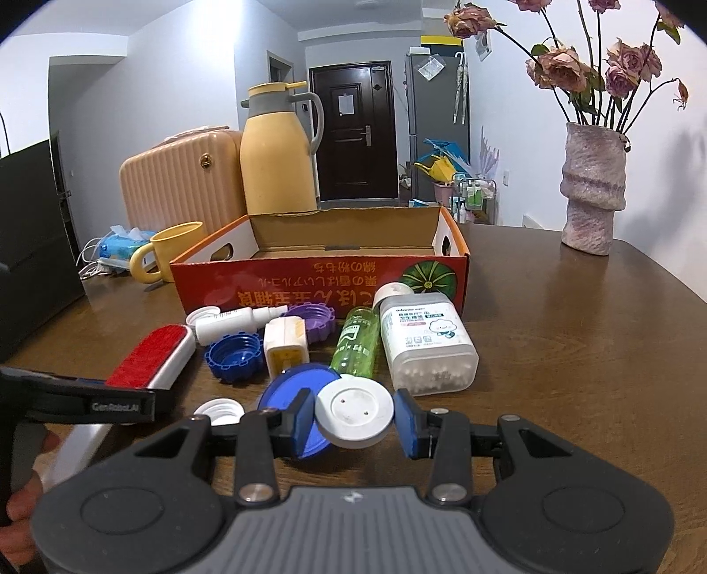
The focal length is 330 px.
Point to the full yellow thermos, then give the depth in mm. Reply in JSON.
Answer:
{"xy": [279, 152], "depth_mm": 523}

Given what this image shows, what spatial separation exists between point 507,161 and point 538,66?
1.443 m

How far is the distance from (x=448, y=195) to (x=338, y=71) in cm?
292.0

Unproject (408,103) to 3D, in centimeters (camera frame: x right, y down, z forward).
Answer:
(49.0, -194.3, 247.1)

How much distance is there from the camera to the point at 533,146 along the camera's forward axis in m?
1.167

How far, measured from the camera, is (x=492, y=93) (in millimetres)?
1618

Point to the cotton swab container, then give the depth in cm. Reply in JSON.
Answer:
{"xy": [427, 342], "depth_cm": 22.6}

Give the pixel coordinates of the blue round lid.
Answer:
(294, 387)

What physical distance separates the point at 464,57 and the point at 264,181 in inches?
111.85

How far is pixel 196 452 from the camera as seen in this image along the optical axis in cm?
6.9

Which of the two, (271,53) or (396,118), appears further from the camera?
(396,118)

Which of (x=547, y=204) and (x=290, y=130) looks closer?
(x=290, y=130)

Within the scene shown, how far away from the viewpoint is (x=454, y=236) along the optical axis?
1.183 feet

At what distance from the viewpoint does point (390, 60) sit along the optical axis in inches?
134.75

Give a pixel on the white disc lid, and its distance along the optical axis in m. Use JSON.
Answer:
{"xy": [355, 413], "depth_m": 0.128}

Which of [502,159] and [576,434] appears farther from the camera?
[502,159]

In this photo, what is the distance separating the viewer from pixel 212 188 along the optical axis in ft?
1.815

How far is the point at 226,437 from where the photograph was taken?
0.089 metres

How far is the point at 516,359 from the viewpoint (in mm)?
263

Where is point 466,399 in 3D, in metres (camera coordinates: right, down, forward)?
(0.084, 0.060, 0.230)

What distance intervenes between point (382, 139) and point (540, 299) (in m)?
4.428
